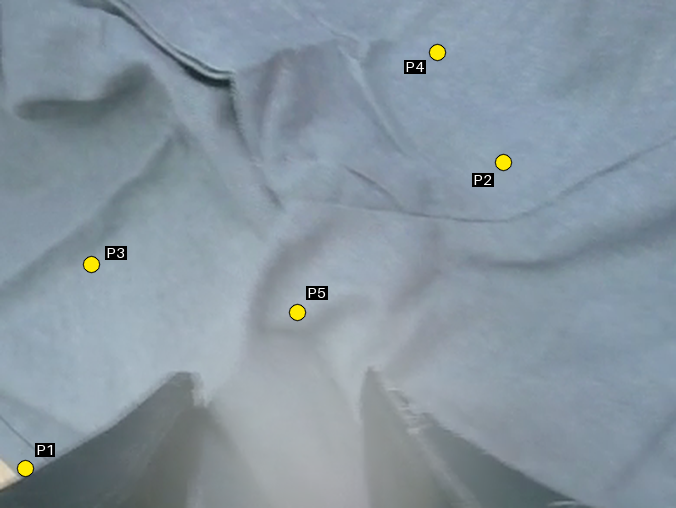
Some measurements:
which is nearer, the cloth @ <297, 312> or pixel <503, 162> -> cloth @ <297, 312>
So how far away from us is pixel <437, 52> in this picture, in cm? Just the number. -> 22.1
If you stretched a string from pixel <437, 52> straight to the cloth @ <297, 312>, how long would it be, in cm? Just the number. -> 11.1
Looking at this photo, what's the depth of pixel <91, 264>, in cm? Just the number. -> 23.1
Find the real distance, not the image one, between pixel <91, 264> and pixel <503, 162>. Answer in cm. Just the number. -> 13.9
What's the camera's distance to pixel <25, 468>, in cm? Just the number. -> 22.1
